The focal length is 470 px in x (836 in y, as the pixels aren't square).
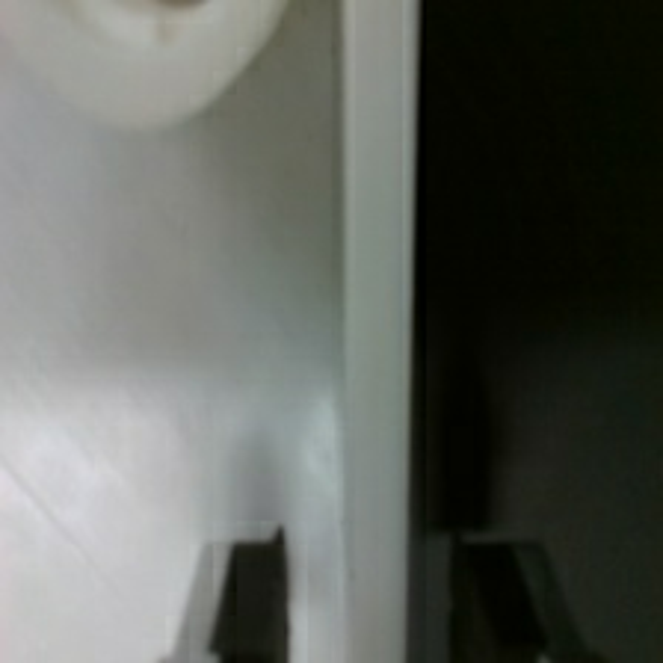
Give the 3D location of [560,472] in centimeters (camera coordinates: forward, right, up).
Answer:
(8.8, 4.2, -1.5)

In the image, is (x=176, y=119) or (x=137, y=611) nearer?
(x=176, y=119)

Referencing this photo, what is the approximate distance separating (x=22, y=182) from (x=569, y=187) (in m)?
0.090

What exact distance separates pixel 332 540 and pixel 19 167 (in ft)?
0.214

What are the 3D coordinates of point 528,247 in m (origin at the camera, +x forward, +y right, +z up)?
(0.075, 0.031, 0.007)

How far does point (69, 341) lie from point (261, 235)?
36 mm

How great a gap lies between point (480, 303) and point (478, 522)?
0.076 ft

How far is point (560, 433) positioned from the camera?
0.086 m

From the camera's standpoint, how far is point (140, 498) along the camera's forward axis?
0.089 metres

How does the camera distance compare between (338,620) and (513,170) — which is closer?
(513,170)

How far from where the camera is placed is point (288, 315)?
0.082m

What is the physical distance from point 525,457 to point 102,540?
0.079m

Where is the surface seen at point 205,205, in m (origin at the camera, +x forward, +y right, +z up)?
(0.077, -0.022, 0.011)

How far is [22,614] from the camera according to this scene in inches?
3.74

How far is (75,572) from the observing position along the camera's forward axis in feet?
0.304

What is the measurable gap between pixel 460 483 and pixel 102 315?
64 mm

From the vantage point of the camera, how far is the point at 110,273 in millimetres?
80

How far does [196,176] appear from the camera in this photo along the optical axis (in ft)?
0.251

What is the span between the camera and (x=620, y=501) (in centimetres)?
9.1

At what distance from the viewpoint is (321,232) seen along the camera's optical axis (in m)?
0.079
